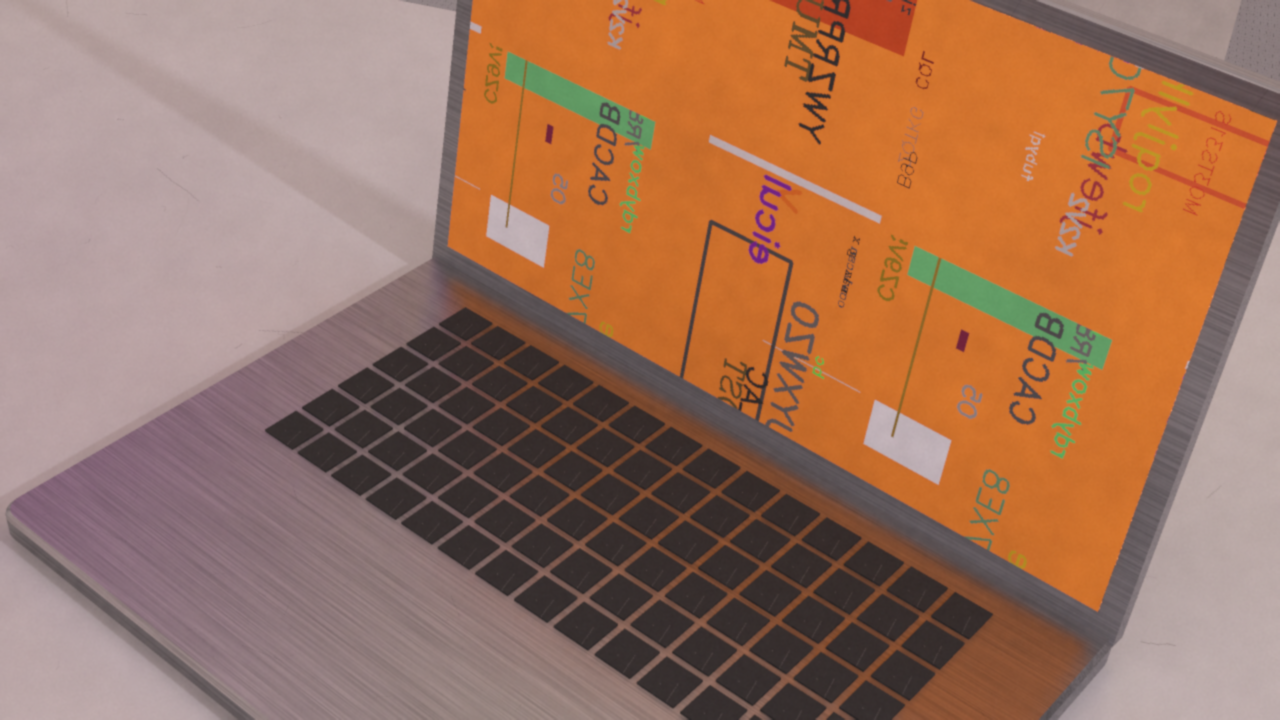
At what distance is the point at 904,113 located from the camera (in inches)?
24.09

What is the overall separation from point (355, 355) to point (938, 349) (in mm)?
245

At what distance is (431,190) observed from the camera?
0.856 metres

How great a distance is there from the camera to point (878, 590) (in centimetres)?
64.4

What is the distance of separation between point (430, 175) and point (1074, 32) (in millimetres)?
387

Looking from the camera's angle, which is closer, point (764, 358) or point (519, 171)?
point (764, 358)

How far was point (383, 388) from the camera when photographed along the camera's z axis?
71.7cm

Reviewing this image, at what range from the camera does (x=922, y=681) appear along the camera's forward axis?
2.000ft

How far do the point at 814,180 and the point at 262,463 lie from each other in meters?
0.235

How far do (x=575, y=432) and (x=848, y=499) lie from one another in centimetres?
11.0

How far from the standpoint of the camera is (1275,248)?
0.854 meters

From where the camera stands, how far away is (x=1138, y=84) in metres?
0.554

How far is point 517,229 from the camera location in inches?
29.64

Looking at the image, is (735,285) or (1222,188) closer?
(1222,188)

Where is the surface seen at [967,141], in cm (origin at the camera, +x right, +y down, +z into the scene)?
(11.0, -7.4, 60.0)

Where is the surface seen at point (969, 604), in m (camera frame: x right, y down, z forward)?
(0.118, 0.088, 0.639)

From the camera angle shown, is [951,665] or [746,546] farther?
[746,546]

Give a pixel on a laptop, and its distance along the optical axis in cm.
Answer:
(721, 381), 70.7 cm
